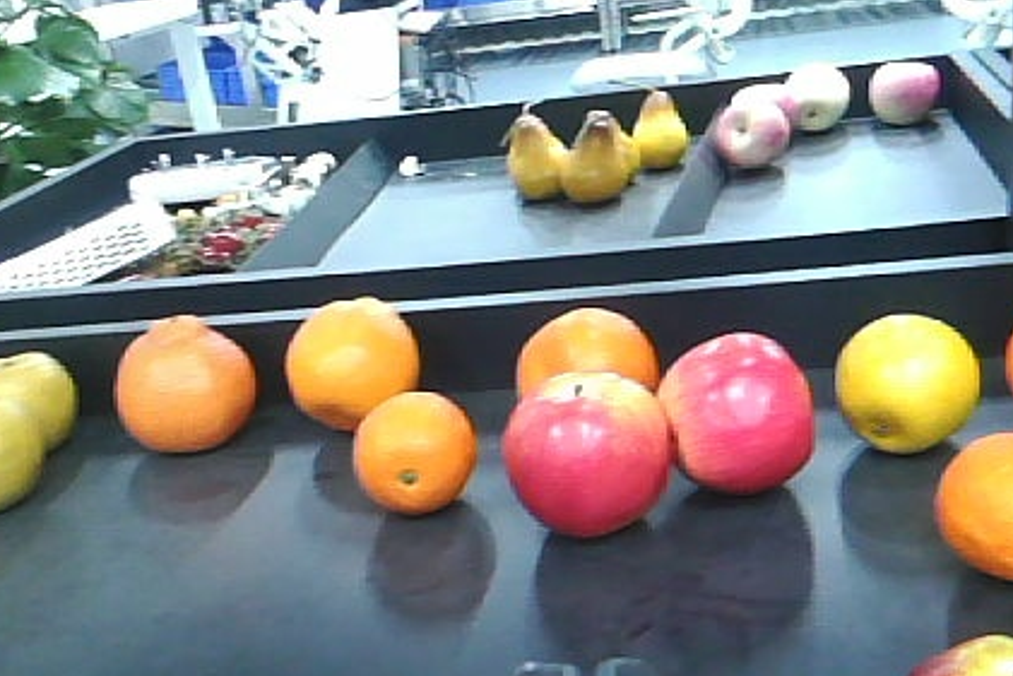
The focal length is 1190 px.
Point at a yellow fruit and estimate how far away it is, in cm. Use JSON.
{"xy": [905, 378], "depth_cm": 69.7}
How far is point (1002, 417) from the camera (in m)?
0.771
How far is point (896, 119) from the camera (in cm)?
151.5
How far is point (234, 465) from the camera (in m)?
0.858
